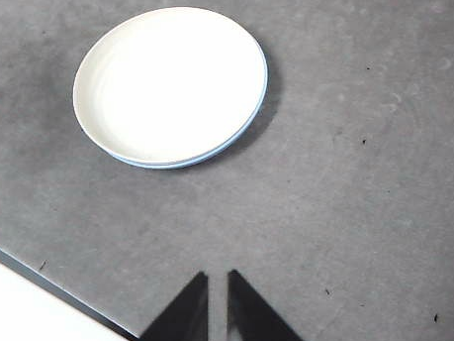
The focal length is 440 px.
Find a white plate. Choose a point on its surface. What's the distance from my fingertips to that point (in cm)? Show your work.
Where the fingertips would meet: at (219, 286), depth: about 12.3 cm
White plate: at (170, 86), depth: about 49.1 cm
Ahead = object depth - fingertip depth = 49.1 - 12.3 = 36.8 cm
Right of the fingertips: about -5.1 cm
Down from the fingertips: about -13.1 cm
Total distance = sqrt(ahead^2 + right^2 + down^2) = sqrt(36.8^2 + (-5.1)^2 + (-13.1)^2) = 39.4 cm
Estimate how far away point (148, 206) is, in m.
0.440
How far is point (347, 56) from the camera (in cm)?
47.3
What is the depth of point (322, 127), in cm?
44.0
